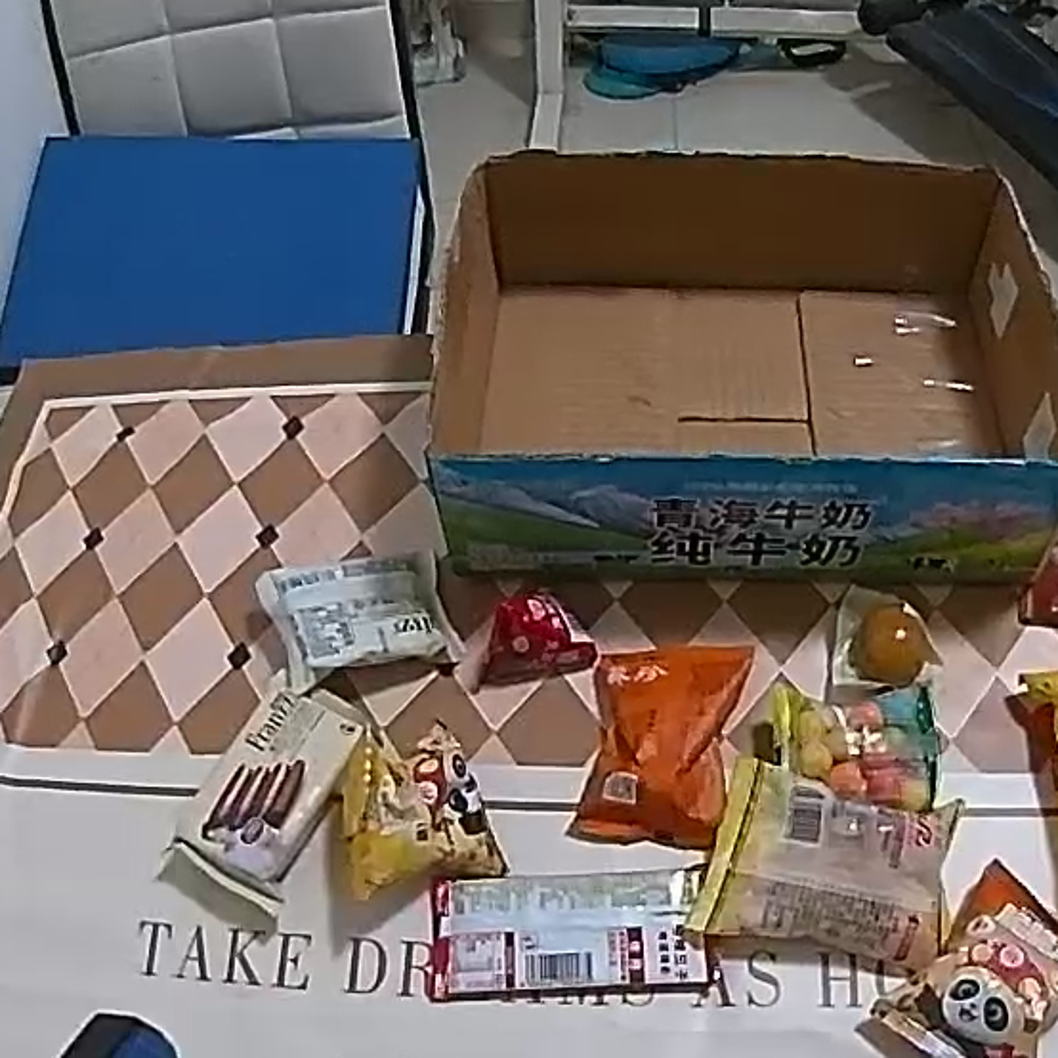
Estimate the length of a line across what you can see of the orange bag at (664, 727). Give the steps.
Real span ≈ 9.5 cm
Opposite edges: (648, 840), (677, 646)
Span in pixels = sqrt((677 - 648)^2 + (840 - 646)^2) = 196 px
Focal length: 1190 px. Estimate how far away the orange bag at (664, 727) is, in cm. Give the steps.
Depth = focal length * real span / span in pixels = 1190 * 9.5 / 196 = 57.7 cm
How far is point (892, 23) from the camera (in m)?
1.887
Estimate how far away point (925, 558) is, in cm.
58.7
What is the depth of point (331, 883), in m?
0.528
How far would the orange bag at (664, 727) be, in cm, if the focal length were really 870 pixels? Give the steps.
Depth = focal length * real span / span in pixels = 870 * 9.5 / 196 = 42.2 cm
